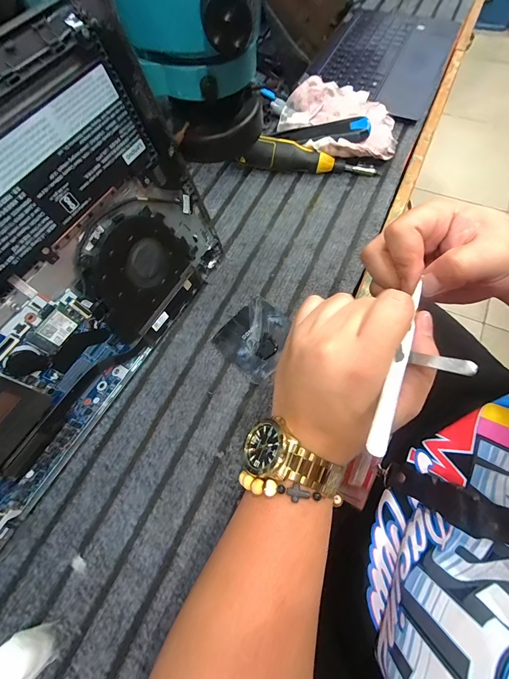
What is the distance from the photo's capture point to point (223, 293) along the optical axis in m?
0.353

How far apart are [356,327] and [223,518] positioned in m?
0.202

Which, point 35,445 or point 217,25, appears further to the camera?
point 35,445

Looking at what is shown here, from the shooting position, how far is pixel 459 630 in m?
0.187

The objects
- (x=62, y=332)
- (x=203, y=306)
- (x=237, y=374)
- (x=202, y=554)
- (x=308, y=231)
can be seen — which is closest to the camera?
(x=62, y=332)

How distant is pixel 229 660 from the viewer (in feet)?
0.545

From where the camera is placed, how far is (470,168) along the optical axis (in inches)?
67.12

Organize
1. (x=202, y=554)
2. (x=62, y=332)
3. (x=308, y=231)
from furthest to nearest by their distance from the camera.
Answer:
1. (x=308, y=231)
2. (x=202, y=554)
3. (x=62, y=332)

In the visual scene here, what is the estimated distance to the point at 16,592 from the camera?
24.8cm

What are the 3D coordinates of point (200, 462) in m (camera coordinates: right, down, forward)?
(-0.051, 0.114, 0.281)

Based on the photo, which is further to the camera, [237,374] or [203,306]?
[203,306]

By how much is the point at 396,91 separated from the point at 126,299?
1.796 ft

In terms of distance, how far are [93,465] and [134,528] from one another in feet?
0.227

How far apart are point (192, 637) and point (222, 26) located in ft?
1.152

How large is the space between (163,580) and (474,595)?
0.743 feet

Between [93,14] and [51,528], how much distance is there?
0.378 metres

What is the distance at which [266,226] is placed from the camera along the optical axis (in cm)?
39.1

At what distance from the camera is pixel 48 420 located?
247 millimetres

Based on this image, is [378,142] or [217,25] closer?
[217,25]

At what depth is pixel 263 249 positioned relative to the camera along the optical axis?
1.239 feet

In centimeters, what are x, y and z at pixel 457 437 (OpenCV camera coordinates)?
(19.9, 9.6, 29.7)

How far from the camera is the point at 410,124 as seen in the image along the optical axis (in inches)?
17.80

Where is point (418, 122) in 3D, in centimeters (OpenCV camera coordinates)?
(24.9, -32.9, 45.8)
